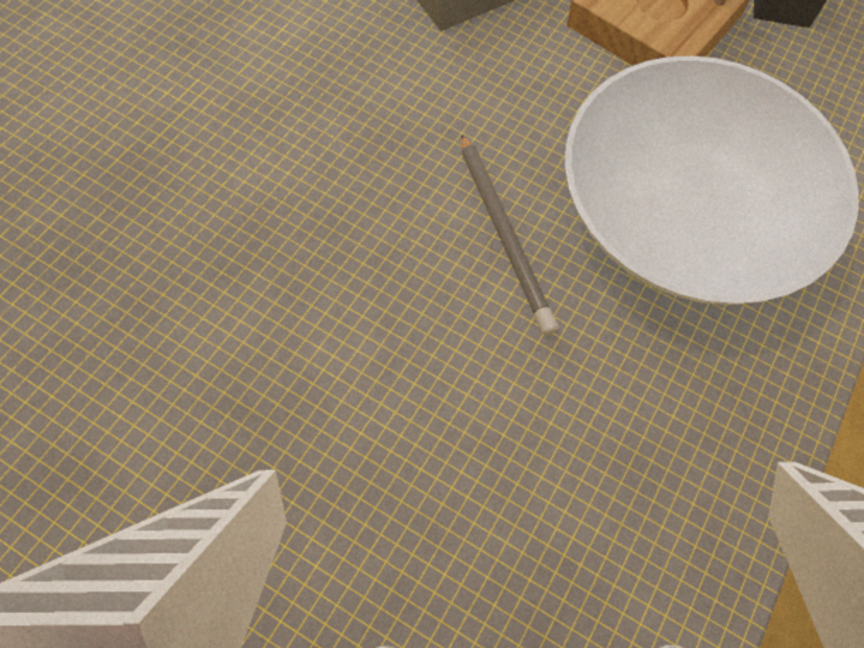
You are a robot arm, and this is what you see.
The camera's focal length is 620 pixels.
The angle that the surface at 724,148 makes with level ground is 32°.
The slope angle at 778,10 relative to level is 90°.
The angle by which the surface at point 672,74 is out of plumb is 22°.
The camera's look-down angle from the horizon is 67°.
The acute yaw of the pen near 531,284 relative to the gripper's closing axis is 69°.
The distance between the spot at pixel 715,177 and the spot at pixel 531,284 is 128 mm.
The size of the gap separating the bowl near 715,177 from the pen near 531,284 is 35 mm.
